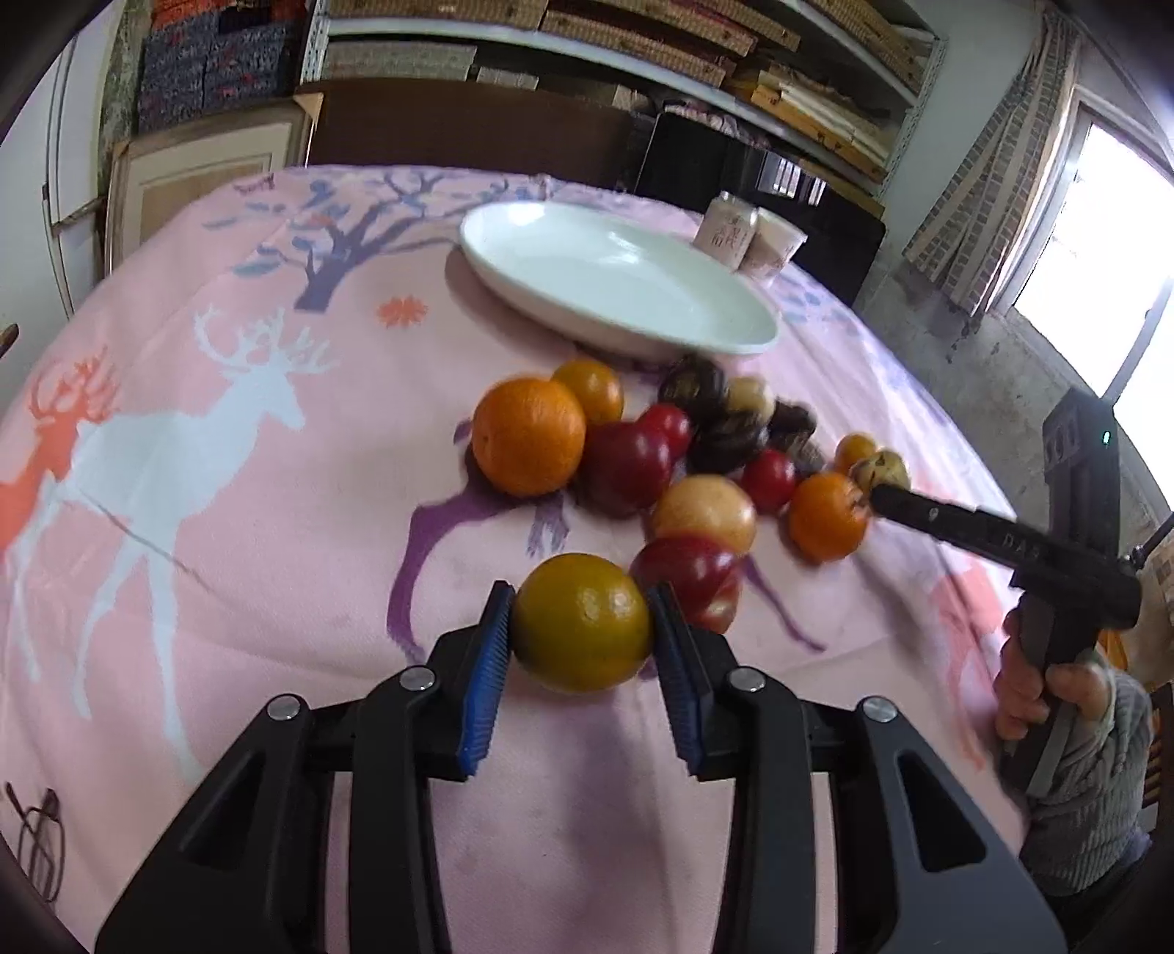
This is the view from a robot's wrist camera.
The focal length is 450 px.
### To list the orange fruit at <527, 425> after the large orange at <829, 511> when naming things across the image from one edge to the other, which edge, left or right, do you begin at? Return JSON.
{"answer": "right"}

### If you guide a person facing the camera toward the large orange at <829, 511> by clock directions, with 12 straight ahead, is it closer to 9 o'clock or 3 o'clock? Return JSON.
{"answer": "9 o'clock"}

